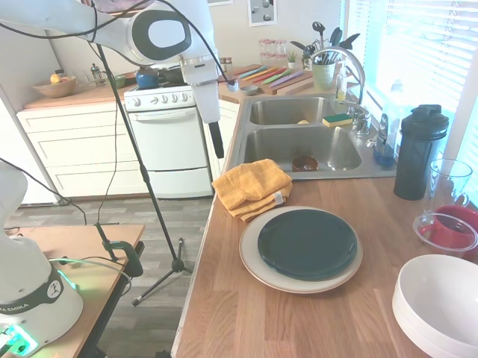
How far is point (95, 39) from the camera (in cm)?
58.3
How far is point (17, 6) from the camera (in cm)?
42.2
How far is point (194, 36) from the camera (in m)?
0.572
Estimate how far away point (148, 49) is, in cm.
53.0
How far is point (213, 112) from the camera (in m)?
0.583
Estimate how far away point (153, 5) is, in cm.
53.3
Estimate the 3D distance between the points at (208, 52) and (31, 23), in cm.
29.8
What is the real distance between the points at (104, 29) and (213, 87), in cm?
25.1
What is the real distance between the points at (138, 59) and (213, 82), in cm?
16.3
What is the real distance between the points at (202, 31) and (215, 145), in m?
0.233
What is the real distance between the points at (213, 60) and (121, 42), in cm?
19.4
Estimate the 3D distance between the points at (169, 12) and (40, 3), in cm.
20.1
